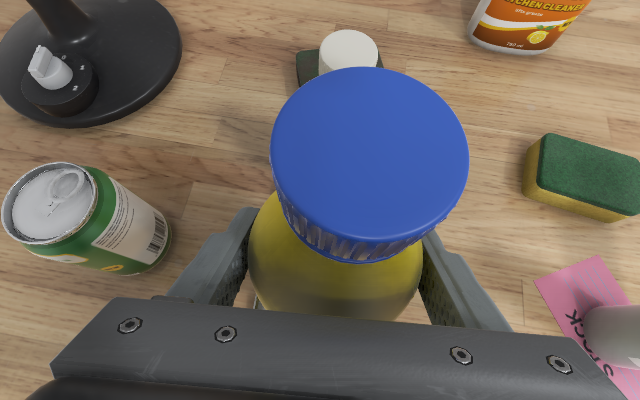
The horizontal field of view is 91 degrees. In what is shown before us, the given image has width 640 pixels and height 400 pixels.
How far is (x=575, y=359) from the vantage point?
68 mm

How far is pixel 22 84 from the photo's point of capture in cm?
32.0

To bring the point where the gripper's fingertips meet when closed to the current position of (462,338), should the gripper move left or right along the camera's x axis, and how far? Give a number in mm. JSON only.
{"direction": "right", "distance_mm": 25}

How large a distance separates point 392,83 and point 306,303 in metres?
0.072

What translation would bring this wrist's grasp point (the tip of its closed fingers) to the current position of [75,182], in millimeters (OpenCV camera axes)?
(-166, -28, 40)

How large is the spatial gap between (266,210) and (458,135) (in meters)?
0.076

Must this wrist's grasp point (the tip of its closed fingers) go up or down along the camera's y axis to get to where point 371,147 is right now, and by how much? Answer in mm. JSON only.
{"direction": "up", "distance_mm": 25}

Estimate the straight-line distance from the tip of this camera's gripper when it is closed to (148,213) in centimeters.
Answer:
17.3

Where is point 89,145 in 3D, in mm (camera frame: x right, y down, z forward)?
(-250, -59, 338)

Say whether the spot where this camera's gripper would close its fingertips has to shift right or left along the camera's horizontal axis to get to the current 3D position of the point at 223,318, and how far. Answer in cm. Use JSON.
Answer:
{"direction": "left", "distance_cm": 2.9}

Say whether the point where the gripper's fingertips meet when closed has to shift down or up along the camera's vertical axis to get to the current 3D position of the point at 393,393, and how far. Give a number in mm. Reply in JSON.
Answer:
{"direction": "down", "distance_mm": 19}

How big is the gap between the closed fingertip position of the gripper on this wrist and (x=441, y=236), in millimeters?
189

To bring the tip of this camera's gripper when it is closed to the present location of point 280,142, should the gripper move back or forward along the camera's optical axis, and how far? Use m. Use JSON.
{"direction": "back", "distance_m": 0.108}

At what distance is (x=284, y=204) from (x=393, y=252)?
0.074 ft

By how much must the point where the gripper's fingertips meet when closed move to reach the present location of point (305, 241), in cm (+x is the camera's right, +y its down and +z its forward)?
(-1.0, -0.7, -9.5)

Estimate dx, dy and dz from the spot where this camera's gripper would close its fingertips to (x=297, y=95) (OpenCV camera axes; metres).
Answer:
(-0.011, -0.036, -0.105)

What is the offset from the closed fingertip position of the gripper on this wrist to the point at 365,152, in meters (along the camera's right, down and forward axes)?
(0.001, -0.025, -0.109)

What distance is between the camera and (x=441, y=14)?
423 mm

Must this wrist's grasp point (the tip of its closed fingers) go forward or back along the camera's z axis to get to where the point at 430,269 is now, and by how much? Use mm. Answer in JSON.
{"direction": "back", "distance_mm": 38}

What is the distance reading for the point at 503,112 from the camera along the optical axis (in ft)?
1.206
